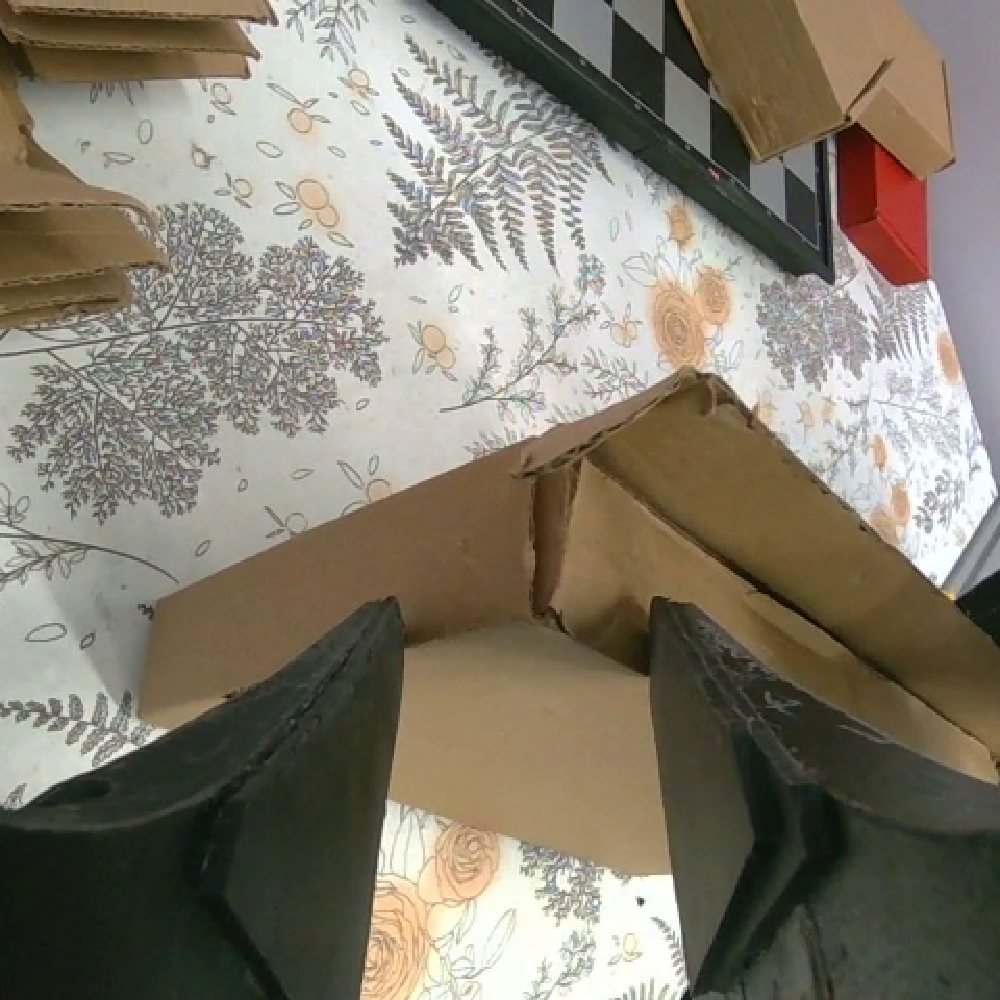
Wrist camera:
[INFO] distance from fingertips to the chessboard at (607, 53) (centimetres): 31.0
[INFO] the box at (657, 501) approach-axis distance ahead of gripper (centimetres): 2.0
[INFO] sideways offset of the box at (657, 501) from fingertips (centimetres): right: 2.2
